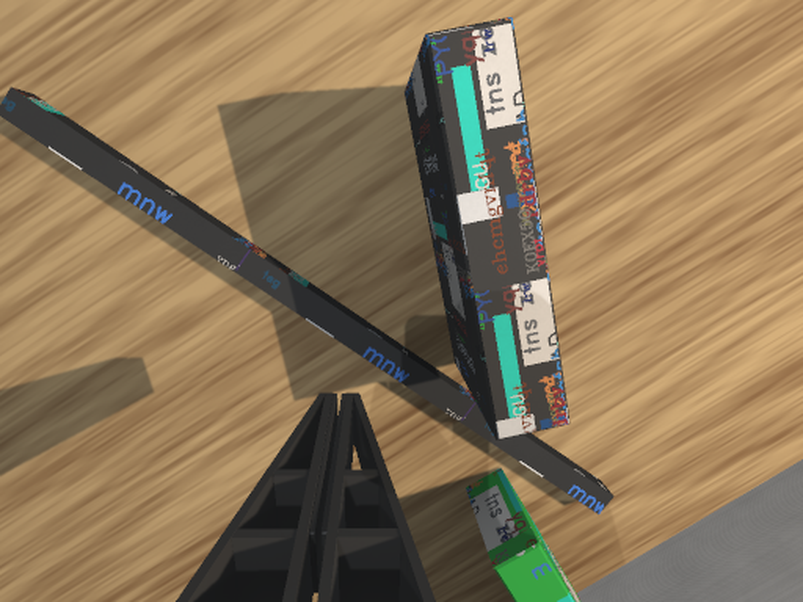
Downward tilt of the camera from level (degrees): 78 degrees
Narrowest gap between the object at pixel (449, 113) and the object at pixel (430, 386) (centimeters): 0.6 cm
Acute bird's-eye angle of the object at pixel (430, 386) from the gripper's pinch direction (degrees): 35 degrees
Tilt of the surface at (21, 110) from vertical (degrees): 90 degrees
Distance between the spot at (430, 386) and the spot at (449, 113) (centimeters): 10.8 cm
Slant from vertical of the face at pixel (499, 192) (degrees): 90 degrees
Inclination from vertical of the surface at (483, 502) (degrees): 0 degrees
